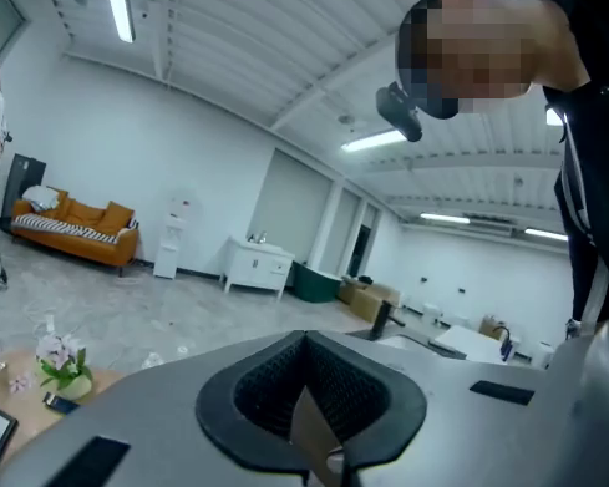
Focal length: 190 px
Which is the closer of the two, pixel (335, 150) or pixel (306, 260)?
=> pixel (335, 150)
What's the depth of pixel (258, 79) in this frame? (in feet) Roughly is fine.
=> 6
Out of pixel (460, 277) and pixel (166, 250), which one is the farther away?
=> pixel (460, 277)
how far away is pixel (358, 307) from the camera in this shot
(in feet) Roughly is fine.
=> 12
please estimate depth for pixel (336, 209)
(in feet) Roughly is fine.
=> 15
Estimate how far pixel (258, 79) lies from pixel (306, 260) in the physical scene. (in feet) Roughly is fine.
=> 11
